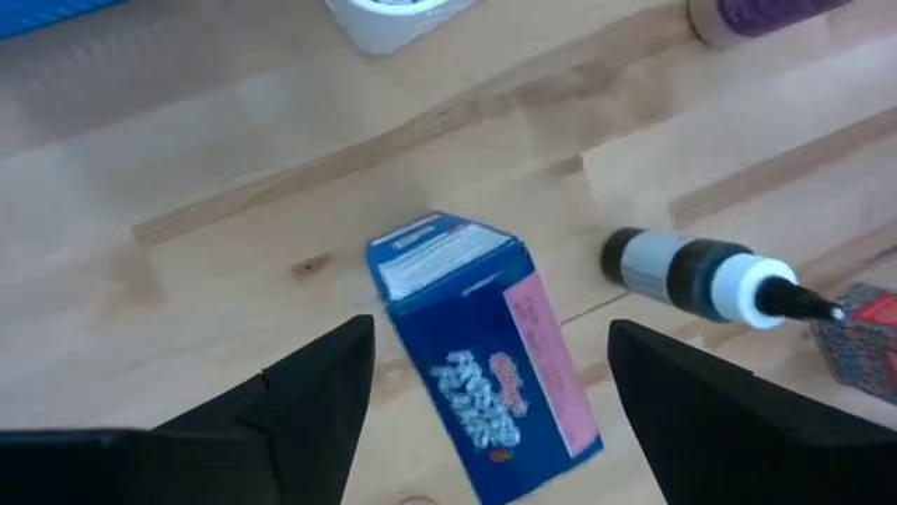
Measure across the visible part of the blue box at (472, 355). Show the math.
Actual size: about 3.8 cm
Opposite edges: (424, 379), (554, 315)
Size in pixels = sqrt((554 - 424)^2 + (379 - 315)^2) = 145 px
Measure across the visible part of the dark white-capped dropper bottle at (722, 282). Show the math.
Actual size: about 3.2 cm
Opposite edges: (716, 320), (730, 243)
Size in pixels = sqrt((730 - 716)^2 + (320 - 243)^2) = 78 px
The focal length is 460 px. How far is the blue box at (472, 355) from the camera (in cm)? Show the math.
Distance = focal length * actual size / size in pixels = 460 * 3.8 / 145 = 12.1 cm
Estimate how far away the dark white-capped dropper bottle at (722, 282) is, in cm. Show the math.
Distance = focal length * actual size / size in pixels = 460 * 3.2 / 78 = 18.9 cm
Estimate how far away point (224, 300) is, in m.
0.22
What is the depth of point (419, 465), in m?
0.25
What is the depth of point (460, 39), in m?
0.22
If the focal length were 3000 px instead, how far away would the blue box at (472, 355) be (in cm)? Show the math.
Distance = focal length * actual size / size in pixels = 3000 * 3.8 / 145 = 78.6 cm
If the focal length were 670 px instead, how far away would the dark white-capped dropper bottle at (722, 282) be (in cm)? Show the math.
Distance = focal length * actual size / size in pixels = 670 * 3.2 / 78 = 27.5 cm
